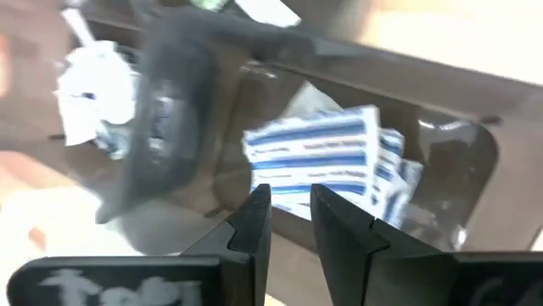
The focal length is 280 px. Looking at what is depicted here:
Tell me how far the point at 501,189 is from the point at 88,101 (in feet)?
0.908

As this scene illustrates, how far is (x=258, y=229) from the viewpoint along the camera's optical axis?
7.0 centimetres

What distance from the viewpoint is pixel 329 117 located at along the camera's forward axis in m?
0.165

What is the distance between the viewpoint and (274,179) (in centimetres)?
18.9

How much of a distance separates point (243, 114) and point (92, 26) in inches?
6.28

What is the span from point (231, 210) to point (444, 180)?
0.154 metres

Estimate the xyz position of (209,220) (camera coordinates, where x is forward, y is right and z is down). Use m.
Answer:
(0.216, -0.048, 0.054)

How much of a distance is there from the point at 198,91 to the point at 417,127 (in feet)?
0.488

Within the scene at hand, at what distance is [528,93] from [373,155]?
0.091 meters

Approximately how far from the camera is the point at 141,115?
5.99 inches

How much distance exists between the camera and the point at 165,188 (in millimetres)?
196

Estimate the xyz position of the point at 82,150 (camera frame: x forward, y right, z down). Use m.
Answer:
(0.278, -0.190, -0.001)

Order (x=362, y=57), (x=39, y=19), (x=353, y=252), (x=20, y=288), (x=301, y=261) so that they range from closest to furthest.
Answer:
(x=20, y=288), (x=353, y=252), (x=362, y=57), (x=301, y=261), (x=39, y=19)

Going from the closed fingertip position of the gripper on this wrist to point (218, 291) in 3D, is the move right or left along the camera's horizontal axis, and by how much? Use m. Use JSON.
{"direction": "left", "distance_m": 0.017}

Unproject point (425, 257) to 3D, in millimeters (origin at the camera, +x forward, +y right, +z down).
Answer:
(46, 26, 18)

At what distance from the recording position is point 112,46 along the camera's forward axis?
0.210m

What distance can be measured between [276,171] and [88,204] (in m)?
0.148

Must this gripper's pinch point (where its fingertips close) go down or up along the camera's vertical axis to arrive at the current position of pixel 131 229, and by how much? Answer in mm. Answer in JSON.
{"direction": "down", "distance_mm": 29}

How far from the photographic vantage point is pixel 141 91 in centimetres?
14.7

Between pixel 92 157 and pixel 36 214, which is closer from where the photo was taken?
pixel 36 214

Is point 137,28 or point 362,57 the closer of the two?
point 362,57

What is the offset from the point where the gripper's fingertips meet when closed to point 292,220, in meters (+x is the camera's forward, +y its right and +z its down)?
(0.099, 0.006, 0.033)

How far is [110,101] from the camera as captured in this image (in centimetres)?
19.8

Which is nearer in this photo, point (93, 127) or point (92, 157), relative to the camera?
point (93, 127)

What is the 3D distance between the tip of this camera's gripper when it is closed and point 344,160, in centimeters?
6.6

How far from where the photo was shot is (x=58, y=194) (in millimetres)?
216

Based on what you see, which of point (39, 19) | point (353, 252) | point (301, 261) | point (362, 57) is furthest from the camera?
point (39, 19)
